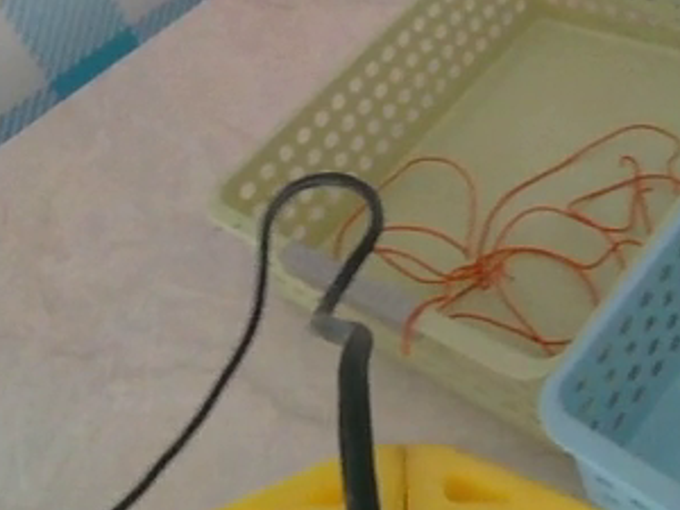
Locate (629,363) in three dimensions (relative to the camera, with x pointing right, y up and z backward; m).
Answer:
(0.116, -0.043, -0.358)

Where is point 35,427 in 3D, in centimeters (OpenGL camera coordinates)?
(-16.2, -9.1, -49.6)

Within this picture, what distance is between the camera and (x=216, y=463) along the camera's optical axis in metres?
0.45

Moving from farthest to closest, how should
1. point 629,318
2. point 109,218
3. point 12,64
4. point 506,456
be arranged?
point 12,64, point 109,218, point 506,456, point 629,318

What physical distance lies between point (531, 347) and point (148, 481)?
0.643 feet

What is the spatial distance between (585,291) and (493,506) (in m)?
0.38

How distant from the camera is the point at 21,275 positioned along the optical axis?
1.913ft

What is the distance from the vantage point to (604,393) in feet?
1.15

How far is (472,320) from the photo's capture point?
1.476ft

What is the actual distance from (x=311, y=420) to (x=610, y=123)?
240 mm

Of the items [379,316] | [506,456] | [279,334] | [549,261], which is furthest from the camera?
[279,334]

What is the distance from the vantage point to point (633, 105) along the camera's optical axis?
1.681ft

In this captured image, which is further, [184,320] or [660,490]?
[184,320]

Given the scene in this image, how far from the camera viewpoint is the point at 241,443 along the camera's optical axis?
449 mm

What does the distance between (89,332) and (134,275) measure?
4.3 cm

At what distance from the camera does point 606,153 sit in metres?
0.49

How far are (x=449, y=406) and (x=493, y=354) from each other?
0.303 feet

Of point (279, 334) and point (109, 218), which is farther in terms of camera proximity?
point (109, 218)

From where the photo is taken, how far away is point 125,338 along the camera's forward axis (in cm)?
51.9

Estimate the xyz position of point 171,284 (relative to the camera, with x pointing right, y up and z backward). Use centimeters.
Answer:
(-9.9, -1.6, -53.7)

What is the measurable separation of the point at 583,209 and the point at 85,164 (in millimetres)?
358

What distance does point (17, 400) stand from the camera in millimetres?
513

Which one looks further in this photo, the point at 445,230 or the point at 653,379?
the point at 445,230
